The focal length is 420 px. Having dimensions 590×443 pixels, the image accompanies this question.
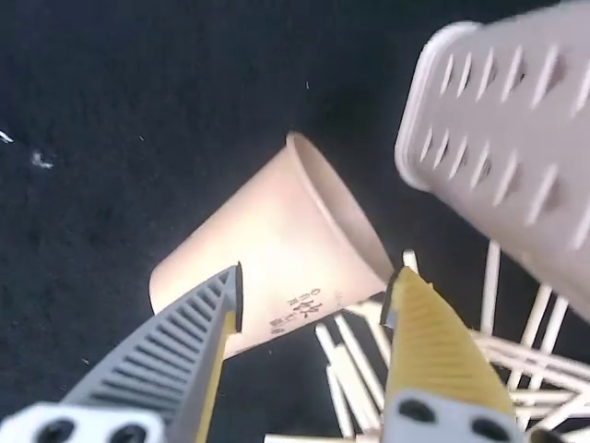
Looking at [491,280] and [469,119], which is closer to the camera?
[469,119]

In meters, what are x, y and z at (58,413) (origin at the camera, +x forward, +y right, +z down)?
(0.071, -0.038, 0.034)

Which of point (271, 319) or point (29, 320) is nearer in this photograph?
point (271, 319)

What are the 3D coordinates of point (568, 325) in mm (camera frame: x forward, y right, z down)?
(234, 158, 61)

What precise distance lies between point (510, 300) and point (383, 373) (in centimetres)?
8.0

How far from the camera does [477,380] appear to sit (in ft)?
0.28

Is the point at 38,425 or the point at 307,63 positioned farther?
the point at 307,63

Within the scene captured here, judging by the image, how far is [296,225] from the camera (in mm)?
150

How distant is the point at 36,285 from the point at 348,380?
178 millimetres

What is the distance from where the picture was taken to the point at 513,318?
23.2 cm

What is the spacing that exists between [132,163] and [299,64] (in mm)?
91

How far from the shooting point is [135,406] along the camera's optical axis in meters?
0.08

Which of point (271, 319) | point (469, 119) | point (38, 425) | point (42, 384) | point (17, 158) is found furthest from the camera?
point (42, 384)

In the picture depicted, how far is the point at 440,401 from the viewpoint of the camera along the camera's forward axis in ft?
0.26

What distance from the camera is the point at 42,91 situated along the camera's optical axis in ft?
0.62

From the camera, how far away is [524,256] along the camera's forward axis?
10.9 centimetres

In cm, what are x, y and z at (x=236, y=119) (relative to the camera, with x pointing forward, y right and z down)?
(19.5, -2.2, -4.5)

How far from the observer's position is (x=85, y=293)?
0.22m

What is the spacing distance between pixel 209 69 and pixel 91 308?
0.14 metres

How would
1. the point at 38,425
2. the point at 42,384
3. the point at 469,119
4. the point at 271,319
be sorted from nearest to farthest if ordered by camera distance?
the point at 38,425
the point at 469,119
the point at 271,319
the point at 42,384

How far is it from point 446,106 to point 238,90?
0.09 meters

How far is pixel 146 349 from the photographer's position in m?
0.09
